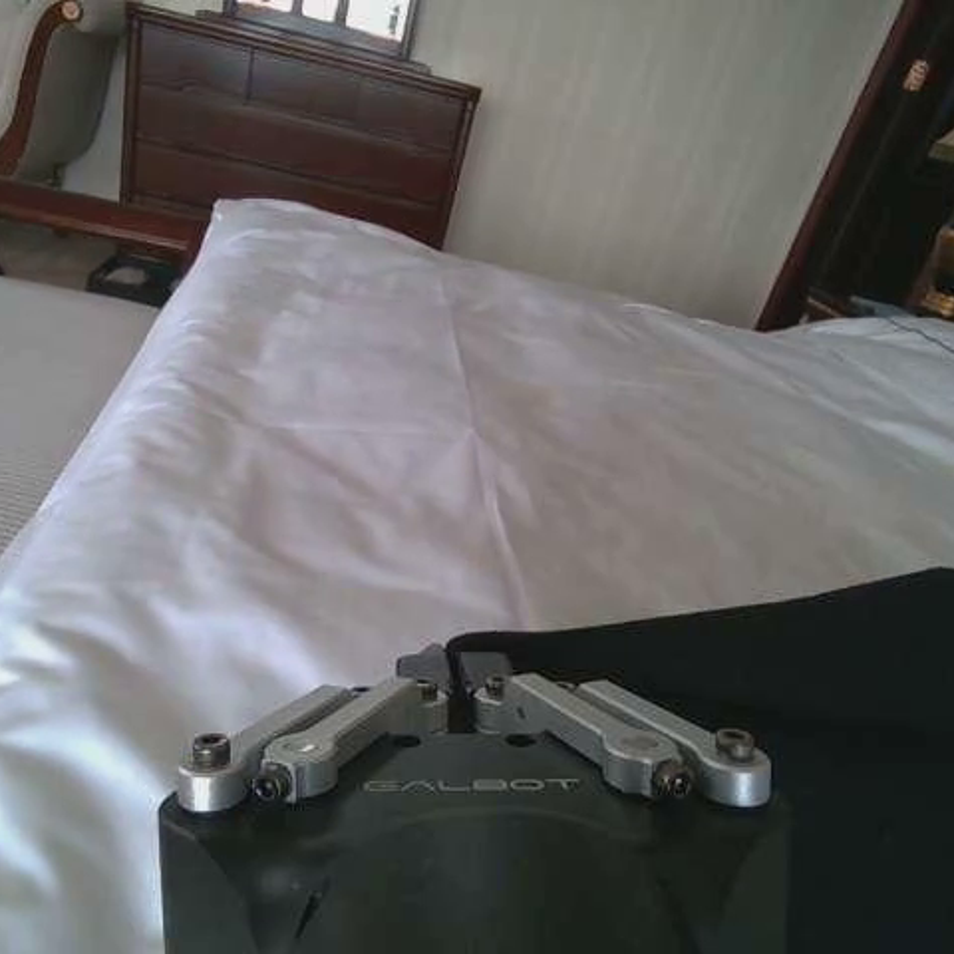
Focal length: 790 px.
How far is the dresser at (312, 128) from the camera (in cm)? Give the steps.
Real size: about 114.2 cm
Opposite edges: (127, 103), (463, 150)
Size in pixels = sqrt((463 - 127)^2 + (150 - 103)^2) = 339 px
Distance = focal length * real size / size in pixels = 790 * 114.2 / 339 = 266.1 cm
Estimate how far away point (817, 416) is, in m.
1.036
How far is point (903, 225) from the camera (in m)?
3.092
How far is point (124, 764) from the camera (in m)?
0.338
